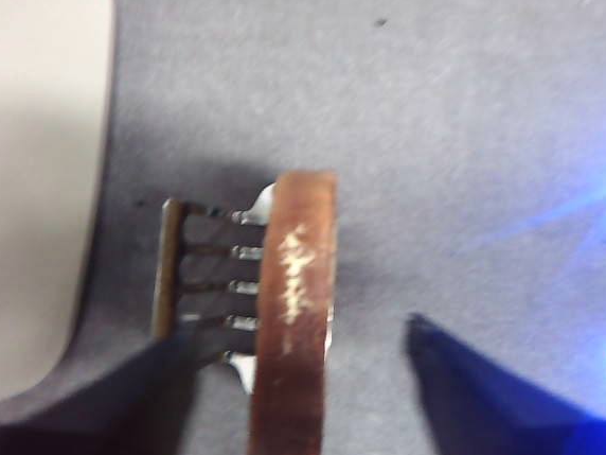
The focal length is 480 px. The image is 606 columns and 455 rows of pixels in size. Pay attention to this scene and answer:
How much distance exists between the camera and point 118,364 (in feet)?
0.899

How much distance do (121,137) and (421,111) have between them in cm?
17.0

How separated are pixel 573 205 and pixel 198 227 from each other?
19.7 cm

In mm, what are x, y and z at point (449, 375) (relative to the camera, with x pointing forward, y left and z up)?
(94, -29, -29)

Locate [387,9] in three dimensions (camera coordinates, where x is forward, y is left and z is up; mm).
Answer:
(264, -46, 118)

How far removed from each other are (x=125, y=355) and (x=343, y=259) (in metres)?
0.136

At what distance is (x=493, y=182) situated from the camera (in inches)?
9.81

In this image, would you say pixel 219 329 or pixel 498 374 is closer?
pixel 498 374

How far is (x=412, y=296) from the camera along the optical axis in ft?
0.826

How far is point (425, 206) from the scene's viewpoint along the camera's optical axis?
9.99 inches

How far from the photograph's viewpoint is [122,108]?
0.927ft

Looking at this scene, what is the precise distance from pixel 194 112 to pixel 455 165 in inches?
5.80

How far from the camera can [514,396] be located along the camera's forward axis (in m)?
0.086

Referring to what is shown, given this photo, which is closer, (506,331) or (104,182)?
(506,331)

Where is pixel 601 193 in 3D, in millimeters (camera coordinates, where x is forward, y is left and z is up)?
(241, -149, 17)

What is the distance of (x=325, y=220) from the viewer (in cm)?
12.5

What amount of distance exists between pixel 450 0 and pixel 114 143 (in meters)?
0.203

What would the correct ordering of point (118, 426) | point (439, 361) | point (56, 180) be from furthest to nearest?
1. point (56, 180)
2. point (439, 361)
3. point (118, 426)

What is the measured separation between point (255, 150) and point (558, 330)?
7.22 inches

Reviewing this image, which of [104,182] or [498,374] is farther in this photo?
[104,182]

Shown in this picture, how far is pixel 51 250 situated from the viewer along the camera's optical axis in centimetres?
22.7

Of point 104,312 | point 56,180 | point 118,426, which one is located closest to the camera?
point 118,426

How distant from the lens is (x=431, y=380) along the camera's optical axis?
0.104 metres
